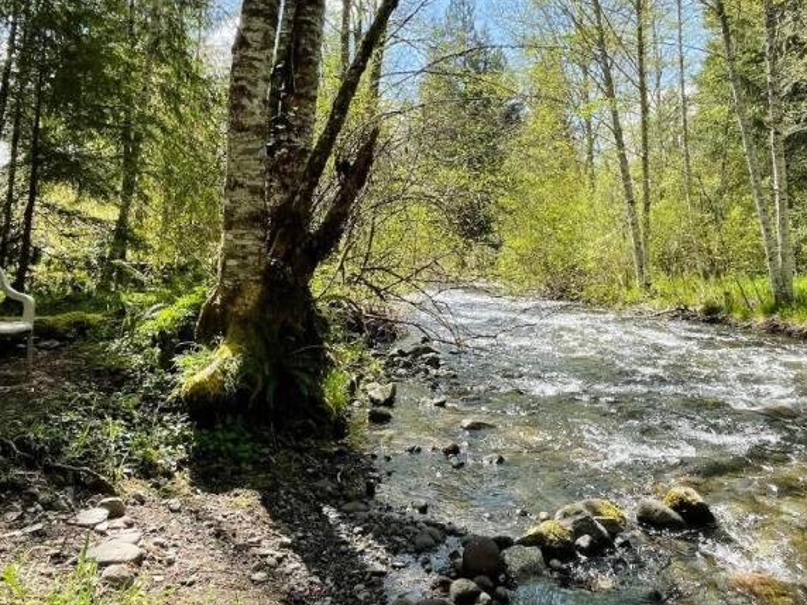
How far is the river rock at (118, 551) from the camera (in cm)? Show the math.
Edge pixels: (86, 556), (144, 551)
Real span ≈ 27.7 cm
Apparent span = √((144 − 86)² + (556 − 551)²) = 58 px
Focal length ≈ 630 px
Distance = focal length × real span / apparent span = 630 × 27.7 / 58 = 300.9 cm
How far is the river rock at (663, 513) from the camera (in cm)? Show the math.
Edge pixels: (635, 518), (684, 519)
Real span ≈ 31.2 cm
Apparent span = √((684 − 635)² + (519 − 518)²) = 49 px
Distance = focal length × real span / apparent span = 630 × 31.2 / 49 = 401.1 cm
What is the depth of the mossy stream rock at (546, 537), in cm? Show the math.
Edge pixels: (528, 529), (573, 554)
Real span ≈ 30.2 cm
Apparent span = √((573 − 528)² + (554 − 529)²) = 51 px
Distance = focal length × real span / apparent span = 630 × 30.2 / 51 = 373.1 cm
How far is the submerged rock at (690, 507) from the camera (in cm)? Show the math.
Edge pixels: (670, 488), (711, 528)
Real span ≈ 36.4 cm
Apparent span = √((711 − 670)² + (528 − 488)²) = 57 px
Distance = focal length × real span / apparent span = 630 × 36.4 / 57 = 402.3 cm
